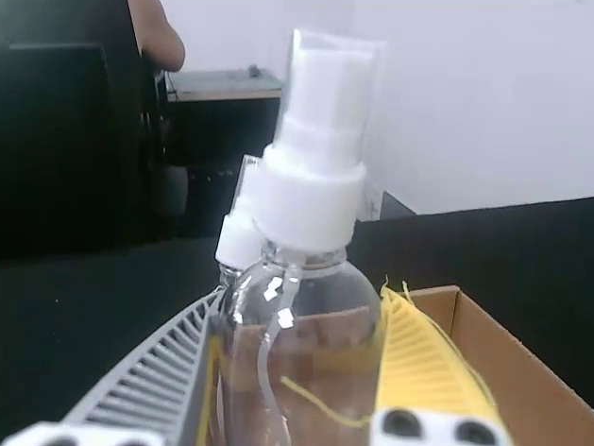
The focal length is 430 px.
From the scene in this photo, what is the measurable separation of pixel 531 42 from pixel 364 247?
67.0cm

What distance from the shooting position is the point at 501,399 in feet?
0.747

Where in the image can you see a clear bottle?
(297,348)

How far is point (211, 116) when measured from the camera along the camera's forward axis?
4.809 feet

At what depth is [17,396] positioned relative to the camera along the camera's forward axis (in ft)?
0.842

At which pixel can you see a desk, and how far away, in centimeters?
(226, 84), 148.4 centimeters

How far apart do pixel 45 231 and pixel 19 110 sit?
16.1 cm

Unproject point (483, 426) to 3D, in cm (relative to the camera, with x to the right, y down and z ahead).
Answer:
(3.2, 3.5, 7.5)

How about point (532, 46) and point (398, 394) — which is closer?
point (398, 394)

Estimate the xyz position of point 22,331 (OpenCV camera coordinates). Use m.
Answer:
(-0.200, 0.079, 0.308)

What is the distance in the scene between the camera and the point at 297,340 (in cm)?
10.1

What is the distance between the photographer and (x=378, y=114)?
1.359m

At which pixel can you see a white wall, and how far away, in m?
(485,102), 0.950 m

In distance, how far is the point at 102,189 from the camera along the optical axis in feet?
1.809

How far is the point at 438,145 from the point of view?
3.634 feet

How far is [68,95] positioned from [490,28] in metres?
0.843

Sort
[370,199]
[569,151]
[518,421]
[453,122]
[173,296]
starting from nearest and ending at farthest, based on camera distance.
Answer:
[518,421]
[173,296]
[569,151]
[453,122]
[370,199]

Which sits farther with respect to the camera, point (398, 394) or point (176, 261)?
point (176, 261)

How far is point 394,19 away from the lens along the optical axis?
123.4 centimetres

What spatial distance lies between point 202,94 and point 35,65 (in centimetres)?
100.4
